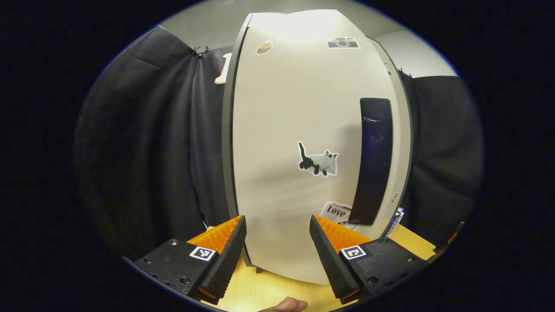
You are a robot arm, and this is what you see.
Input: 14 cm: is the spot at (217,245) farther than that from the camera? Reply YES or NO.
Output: NO
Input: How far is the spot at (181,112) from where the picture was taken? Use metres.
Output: 0.534
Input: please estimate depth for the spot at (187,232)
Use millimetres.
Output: 515
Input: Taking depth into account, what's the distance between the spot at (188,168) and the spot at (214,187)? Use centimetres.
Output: 20.1
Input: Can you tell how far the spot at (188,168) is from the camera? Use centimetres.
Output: 60.8
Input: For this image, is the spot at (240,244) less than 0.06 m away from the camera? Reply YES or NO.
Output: NO
